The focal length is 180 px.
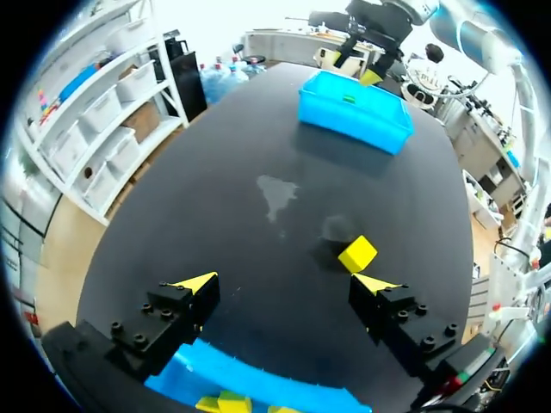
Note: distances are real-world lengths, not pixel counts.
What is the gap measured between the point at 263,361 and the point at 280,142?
331mm

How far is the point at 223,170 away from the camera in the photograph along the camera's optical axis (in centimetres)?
27.1

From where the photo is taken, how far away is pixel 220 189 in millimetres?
254

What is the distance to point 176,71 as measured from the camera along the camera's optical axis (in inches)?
38.27

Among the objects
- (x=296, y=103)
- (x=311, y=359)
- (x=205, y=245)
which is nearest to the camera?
(x=311, y=359)

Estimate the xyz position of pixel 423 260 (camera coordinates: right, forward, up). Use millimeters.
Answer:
(216, 212, -78)

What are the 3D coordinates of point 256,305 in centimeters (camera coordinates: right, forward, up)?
(-3.1, 18.4, -10.9)

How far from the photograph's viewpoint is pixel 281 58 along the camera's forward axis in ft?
7.431

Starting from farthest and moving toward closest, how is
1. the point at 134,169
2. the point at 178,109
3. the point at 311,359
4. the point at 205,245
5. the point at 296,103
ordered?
the point at 178,109, the point at 134,169, the point at 296,103, the point at 205,245, the point at 311,359

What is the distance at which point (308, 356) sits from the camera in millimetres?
156

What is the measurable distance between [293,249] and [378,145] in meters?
0.266

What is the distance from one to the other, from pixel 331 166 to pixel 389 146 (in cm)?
14.2

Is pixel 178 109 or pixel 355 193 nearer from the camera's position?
pixel 355 193

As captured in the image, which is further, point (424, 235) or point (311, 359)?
point (424, 235)

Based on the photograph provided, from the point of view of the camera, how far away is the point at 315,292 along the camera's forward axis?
19.4 centimetres

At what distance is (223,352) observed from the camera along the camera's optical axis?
15.1cm

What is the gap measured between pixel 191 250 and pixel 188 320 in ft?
0.551

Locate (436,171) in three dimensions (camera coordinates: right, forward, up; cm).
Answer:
(35.6, 30.6, 9.0)

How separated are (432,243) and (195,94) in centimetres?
193.8

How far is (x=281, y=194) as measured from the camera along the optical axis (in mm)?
254

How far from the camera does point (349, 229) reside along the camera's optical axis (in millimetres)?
233

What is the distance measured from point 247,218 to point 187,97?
5.572 feet

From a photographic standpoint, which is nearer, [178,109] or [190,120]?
[178,109]
